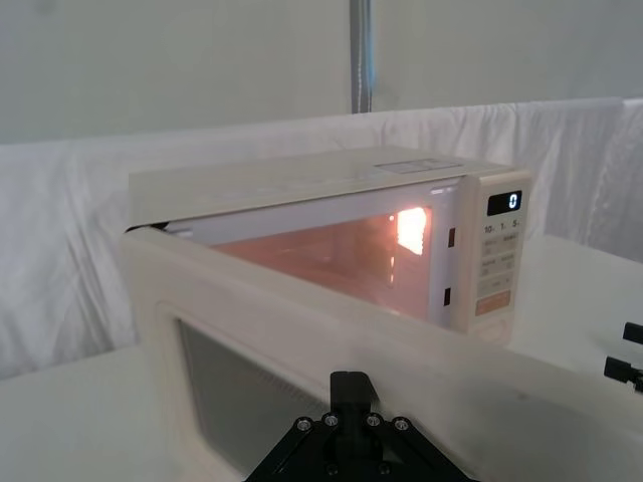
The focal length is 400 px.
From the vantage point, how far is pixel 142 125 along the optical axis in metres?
0.816

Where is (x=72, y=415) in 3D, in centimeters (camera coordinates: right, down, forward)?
(-30.5, 21.1, 47.8)

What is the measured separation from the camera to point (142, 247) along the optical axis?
10.93 inches

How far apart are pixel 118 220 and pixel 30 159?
0.447 ft

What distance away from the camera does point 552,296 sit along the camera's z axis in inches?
26.36

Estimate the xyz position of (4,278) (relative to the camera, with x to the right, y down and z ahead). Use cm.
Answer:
(-46.0, 5.3, 56.7)

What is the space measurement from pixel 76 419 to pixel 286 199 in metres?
0.381

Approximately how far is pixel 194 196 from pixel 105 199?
0.944 feet

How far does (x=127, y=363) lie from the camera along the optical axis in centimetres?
56.7

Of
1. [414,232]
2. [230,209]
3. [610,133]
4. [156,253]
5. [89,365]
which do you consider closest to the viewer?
[156,253]

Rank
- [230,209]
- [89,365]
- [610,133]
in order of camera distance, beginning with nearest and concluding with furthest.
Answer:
[230,209], [89,365], [610,133]

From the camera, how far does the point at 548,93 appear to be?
3.937ft

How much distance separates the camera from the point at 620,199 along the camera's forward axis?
1156 millimetres

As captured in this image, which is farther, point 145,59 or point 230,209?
point 145,59

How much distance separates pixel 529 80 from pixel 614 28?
36.5cm

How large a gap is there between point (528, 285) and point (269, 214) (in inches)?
21.98

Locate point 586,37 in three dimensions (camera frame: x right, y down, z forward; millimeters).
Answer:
(795, -621, 1198)

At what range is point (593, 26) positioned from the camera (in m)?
1.196

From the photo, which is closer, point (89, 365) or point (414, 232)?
point (414, 232)

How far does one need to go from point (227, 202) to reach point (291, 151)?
1.159 feet

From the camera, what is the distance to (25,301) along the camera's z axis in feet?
1.922

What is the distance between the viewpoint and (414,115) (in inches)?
31.24
